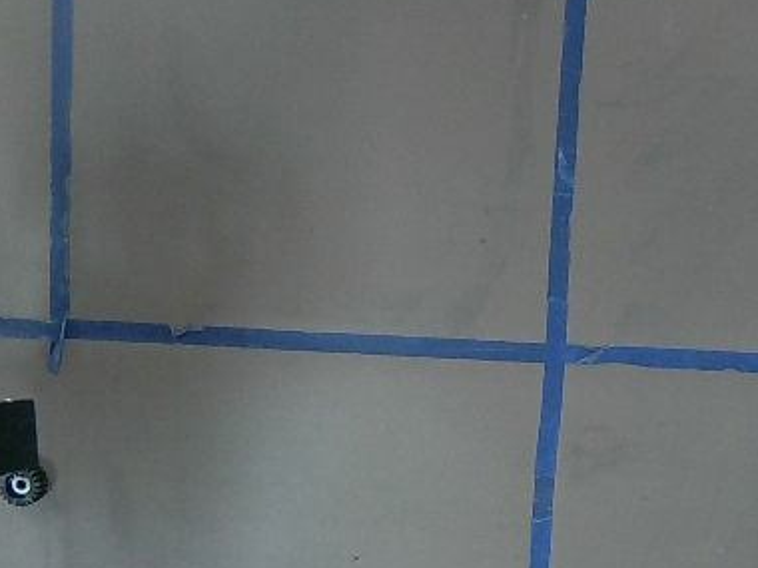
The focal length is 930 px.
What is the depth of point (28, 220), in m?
0.454
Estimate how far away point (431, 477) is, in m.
0.468
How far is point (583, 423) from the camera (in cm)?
46.4
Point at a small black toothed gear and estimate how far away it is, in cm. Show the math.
Position in the image: (22, 497)
Endpoints: (1, 493), (49, 481)
Size in the image = √((49 − 1)² + (493 − 481)²) = 49 px
Actual size ≈ 2.4 cm
Distance from the camera = focal length × actual size ÷ size in the image = 930 × 2.4 ÷ 49 = 45.6 cm
